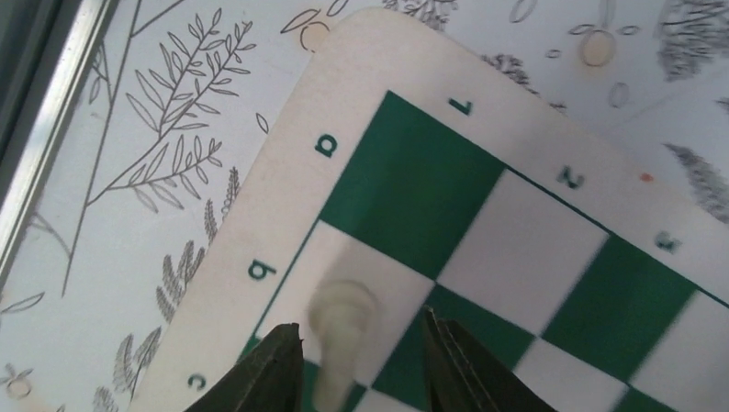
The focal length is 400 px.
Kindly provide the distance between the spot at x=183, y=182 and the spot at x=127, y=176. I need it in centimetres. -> I'd say 1.4 centimetres.
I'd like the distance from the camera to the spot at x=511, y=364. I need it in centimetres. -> I'd estimate 11.8 centimetres.
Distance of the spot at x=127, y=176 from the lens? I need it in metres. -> Around 0.097 metres.
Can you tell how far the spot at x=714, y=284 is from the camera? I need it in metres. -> Estimated at 0.119 metres.
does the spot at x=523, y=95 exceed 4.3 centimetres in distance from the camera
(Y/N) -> Y
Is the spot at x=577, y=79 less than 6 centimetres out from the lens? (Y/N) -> N
